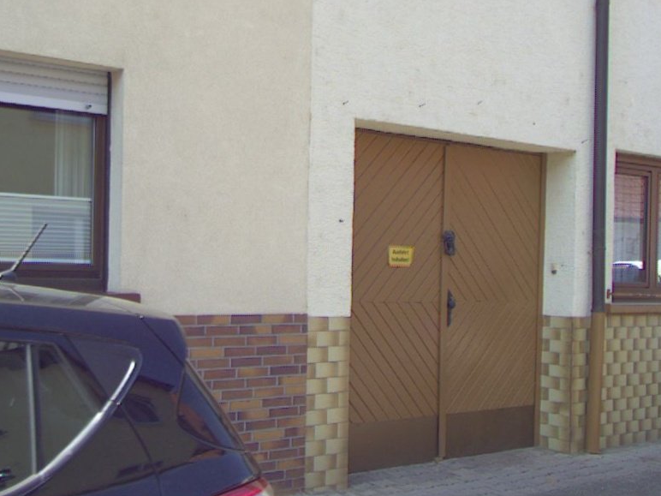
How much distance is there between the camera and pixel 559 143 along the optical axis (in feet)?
24.8

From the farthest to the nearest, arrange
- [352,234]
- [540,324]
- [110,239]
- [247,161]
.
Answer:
[540,324]
[352,234]
[247,161]
[110,239]

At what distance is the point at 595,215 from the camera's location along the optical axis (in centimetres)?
769

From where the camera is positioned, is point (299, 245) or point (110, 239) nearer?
point (110, 239)

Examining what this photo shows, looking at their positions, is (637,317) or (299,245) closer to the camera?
(299,245)

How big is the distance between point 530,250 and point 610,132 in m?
1.27

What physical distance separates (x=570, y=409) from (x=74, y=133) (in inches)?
190

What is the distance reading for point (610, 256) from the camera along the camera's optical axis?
29.0 ft

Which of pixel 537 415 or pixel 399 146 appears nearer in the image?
pixel 399 146

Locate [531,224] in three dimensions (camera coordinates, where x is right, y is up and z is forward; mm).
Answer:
(1676, 197, 7750)

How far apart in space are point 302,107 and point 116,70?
141 centimetres

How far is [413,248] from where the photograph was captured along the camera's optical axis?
6792 mm

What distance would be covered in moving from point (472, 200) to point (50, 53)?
12.9 feet

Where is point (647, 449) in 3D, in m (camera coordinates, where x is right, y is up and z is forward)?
(2.65, -1.66, 7.84)

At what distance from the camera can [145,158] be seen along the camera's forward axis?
4.93 meters

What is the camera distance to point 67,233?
4.87 m

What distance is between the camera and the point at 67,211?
16.0ft

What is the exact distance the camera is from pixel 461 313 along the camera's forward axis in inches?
287

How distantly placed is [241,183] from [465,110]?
2196 mm

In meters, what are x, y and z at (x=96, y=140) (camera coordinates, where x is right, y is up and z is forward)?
(-1.40, 0.63, 4.91)

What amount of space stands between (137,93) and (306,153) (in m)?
1.31

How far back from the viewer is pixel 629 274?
342 inches

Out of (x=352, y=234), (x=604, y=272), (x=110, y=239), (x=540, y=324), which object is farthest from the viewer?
(x=604, y=272)
